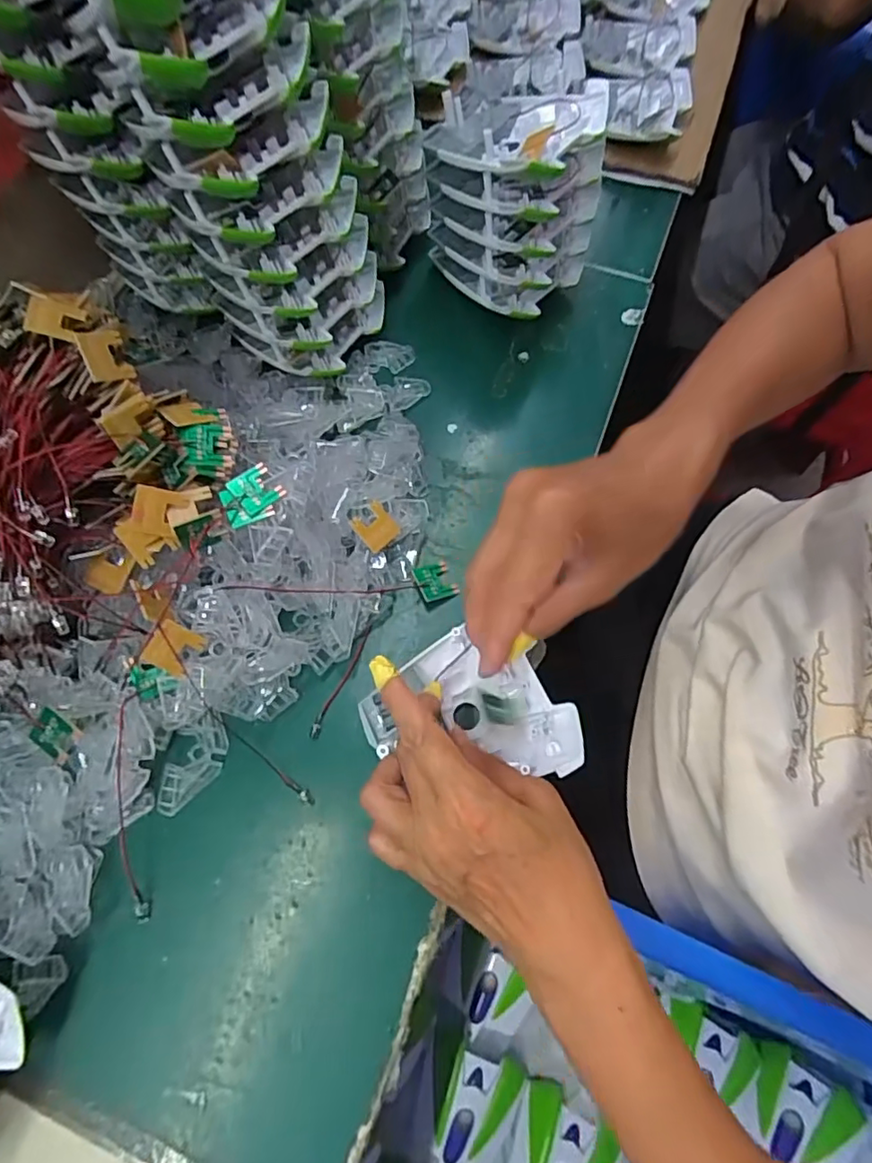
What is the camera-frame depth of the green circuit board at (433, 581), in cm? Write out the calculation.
Edge pixels: (424, 565), (444, 601)
Physical size across the view ≈ 2.7 cm
Apparent size = √((444 − 424)² + (601 − 565)²) = 41 px
Focal length ≈ 580 px
Distance = focal length × physical size / apparent size = 580 × 2.7 / 41 = 38.2 cm
